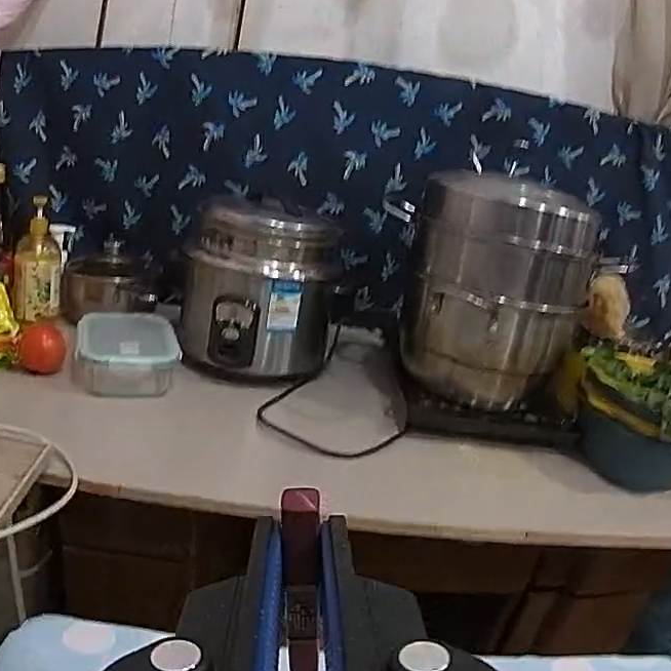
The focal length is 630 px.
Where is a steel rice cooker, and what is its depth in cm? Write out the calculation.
Pixel: (264, 289)
Endpoints: (243, 381), (269, 207)
Apparent size = sqrt((269 - 243)^2 + (381 - 207)^2) = 176 px
True size ≈ 26.0 cm
Depth = focal length * true size / apparent size = 630 * 26.0 / 176 = 93.1 cm
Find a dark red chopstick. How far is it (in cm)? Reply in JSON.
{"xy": [302, 525], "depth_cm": 11.7}
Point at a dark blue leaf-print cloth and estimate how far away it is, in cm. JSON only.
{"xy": [351, 135], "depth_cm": 109.0}
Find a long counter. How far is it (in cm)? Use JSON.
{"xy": [197, 443], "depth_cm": 78.2}
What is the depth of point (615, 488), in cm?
82.0
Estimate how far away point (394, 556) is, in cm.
81.6
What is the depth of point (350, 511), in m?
0.69
